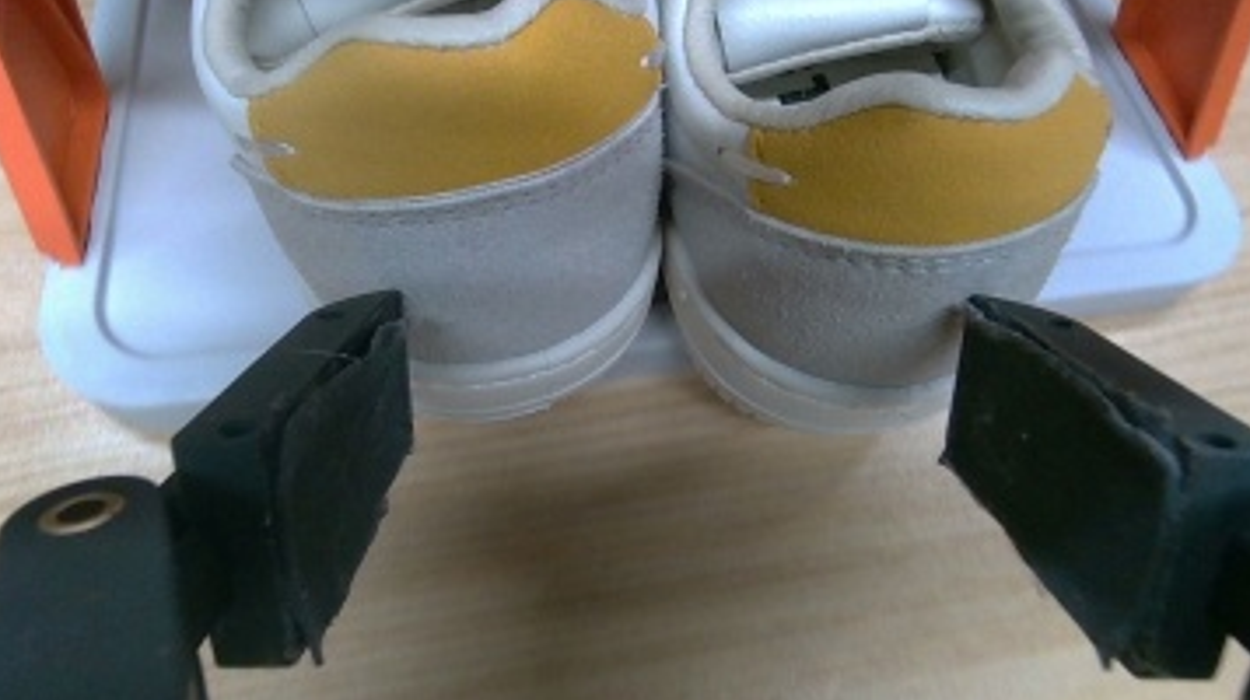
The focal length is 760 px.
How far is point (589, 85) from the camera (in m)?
0.075
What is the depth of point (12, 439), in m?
0.135
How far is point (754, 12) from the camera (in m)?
0.090
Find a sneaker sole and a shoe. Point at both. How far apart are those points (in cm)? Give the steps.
Sneaker sole: pixel (488, 390), depth ≈ 10.0 cm
Shoe: pixel (428, 57), depth ≈ 6.9 cm
Difference across the image ≈ 3.4 cm
Depth difference = 10.0 - 6.9 = 3.1 cm
Total distance = sqrt(difference across the image^2 + depth difference^2) = sqrt(3.4^2 + 3.1^2) = 4.6 cm
